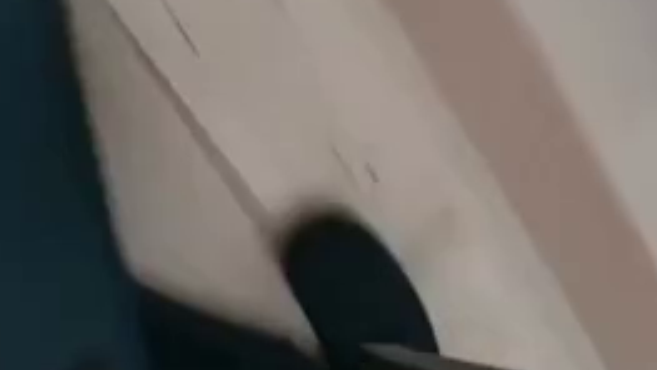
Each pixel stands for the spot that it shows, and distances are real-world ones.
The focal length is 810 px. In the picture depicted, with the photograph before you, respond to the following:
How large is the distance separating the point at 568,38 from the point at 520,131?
2.8 centimetres

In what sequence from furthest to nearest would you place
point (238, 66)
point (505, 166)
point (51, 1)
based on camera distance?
point (505, 166) > point (238, 66) > point (51, 1)

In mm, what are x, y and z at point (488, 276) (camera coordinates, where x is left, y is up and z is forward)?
(-47, -28, 259)

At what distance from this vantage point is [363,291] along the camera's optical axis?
0.789 ft

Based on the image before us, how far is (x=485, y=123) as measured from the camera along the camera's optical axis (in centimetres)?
24.5

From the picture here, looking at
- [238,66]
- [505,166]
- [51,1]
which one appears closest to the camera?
[51,1]

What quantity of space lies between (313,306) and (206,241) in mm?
37

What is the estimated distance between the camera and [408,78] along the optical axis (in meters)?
0.23

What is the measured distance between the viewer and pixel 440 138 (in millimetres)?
242

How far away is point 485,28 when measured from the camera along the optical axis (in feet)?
0.78

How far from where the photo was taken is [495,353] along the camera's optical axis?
0.878 ft

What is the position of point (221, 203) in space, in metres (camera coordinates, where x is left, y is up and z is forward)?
(0.030, -0.005, 0.227)

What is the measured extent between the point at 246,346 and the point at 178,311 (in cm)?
2.2

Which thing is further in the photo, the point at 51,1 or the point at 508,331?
the point at 508,331

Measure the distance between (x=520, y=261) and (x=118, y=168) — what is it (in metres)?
0.12

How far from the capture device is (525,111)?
0.812 feet

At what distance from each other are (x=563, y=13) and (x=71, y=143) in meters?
0.14

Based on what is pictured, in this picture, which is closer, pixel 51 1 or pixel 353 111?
pixel 51 1

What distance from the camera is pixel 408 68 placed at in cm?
23.3

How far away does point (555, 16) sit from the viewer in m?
0.24

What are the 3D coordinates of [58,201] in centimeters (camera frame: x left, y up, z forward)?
(6.6, -0.4, 19.3)
